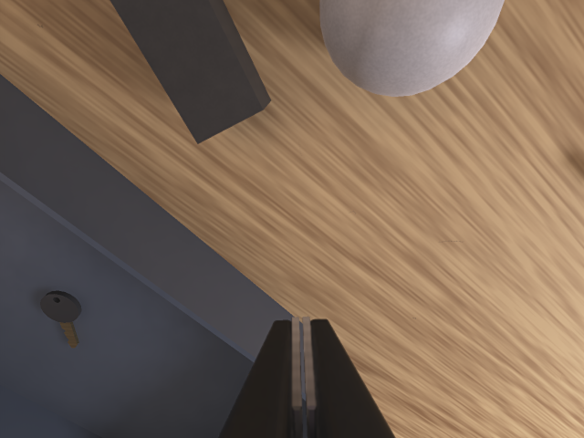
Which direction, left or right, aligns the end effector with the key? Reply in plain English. I'm going with left.
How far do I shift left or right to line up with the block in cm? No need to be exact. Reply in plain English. Just about 3 cm left.
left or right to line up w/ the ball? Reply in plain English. Easy: right.
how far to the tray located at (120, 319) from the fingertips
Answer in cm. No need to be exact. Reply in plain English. Distance is 16 cm.
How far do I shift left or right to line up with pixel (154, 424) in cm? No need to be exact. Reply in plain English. Just about 10 cm left.
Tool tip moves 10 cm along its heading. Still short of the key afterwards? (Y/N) N
